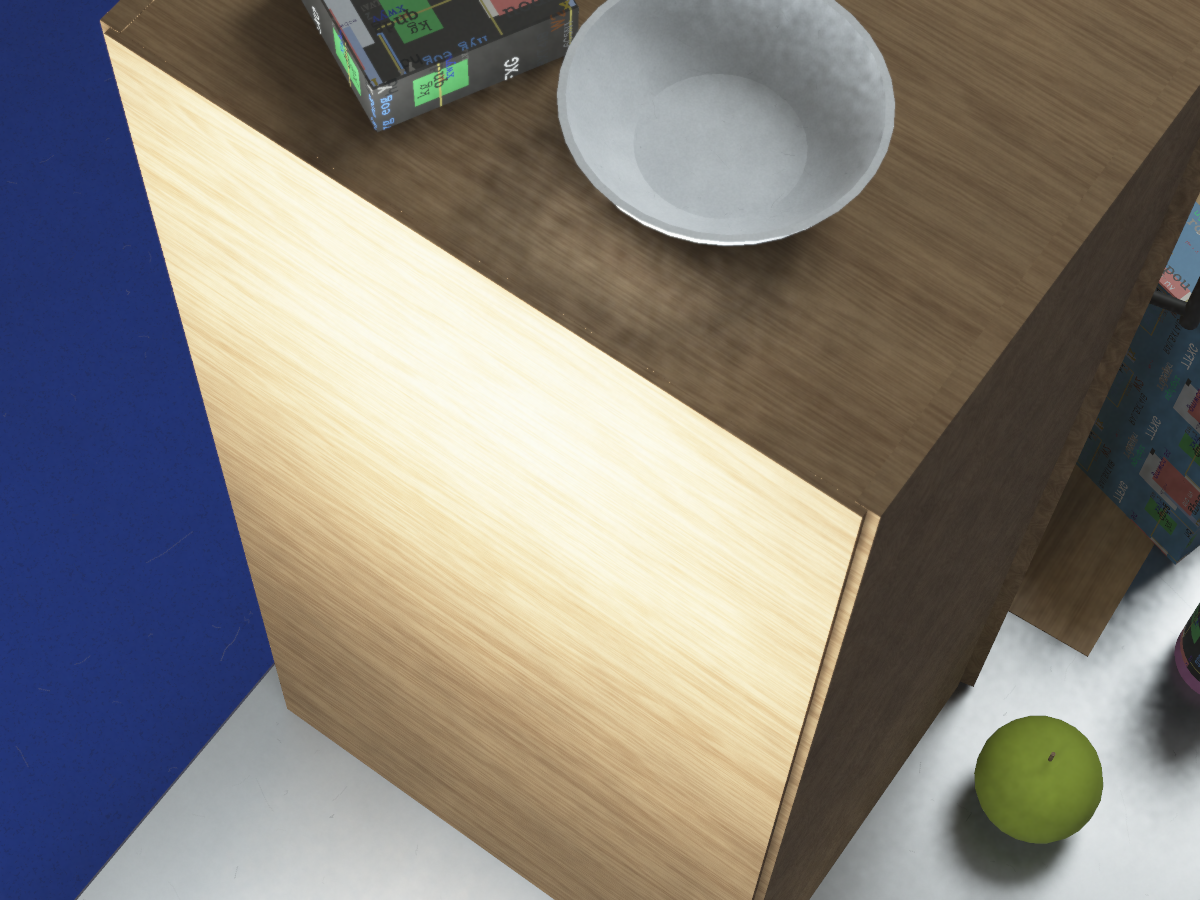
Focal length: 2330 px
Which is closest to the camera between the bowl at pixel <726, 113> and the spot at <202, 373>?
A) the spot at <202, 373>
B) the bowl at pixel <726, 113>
B)
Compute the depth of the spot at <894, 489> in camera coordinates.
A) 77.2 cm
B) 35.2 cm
A)
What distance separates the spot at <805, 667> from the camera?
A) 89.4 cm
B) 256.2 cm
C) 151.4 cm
A)
